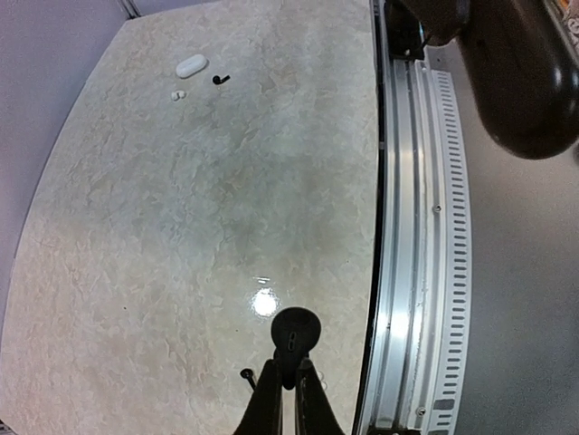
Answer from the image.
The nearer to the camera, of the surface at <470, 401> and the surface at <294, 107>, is the surface at <470, 401>.
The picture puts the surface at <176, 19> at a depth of 26.1 inches.
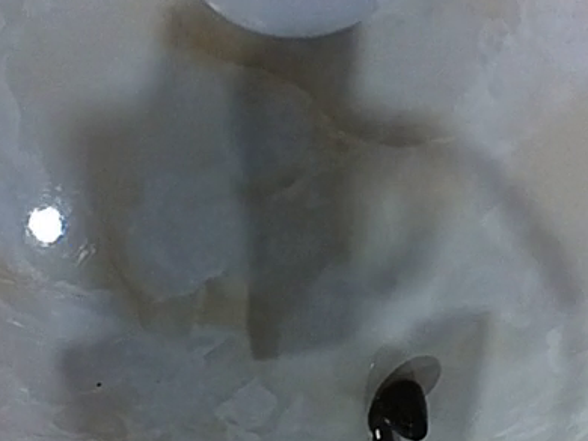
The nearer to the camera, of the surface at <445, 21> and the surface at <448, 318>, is the surface at <445, 21>.
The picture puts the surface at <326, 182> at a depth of 4.2 inches.
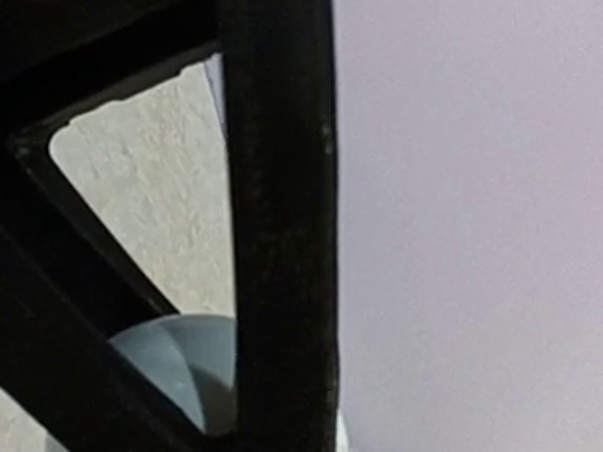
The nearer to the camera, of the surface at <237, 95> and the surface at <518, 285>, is the surface at <237, 95>.
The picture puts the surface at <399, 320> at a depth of 27.3 inches.
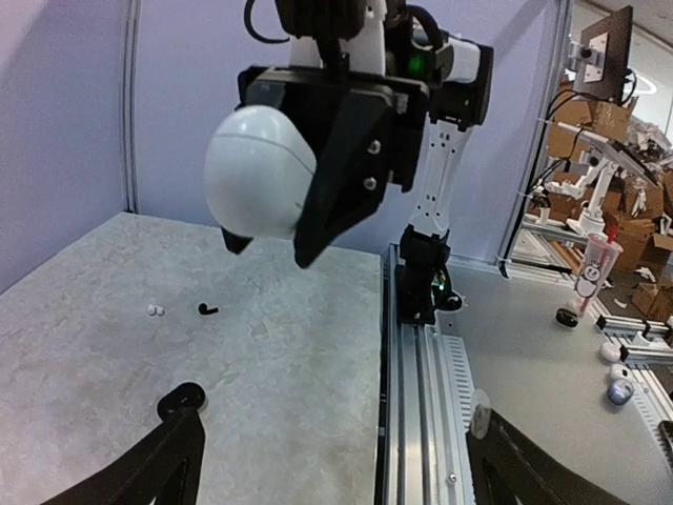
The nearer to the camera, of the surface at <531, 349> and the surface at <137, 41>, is the surface at <531, 349>.
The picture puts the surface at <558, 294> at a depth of 30.1 inches.
